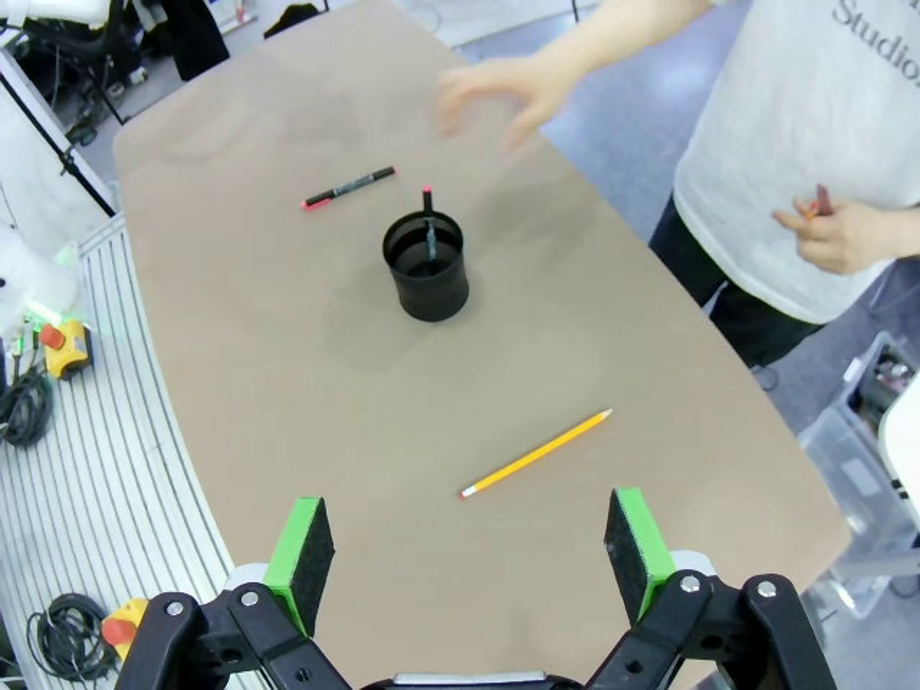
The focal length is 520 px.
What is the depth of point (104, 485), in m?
0.68
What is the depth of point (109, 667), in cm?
55.5
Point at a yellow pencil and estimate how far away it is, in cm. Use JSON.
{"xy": [598, 417], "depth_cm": 52.9}
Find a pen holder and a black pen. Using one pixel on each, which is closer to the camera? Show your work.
Pen holder: at (433, 288), depth ≈ 52.2 cm
Black pen: at (321, 200), depth ≈ 66.1 cm
Compare the depths: 52.2 < 66.1
Closer to the camera: pen holder
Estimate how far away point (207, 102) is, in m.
0.78
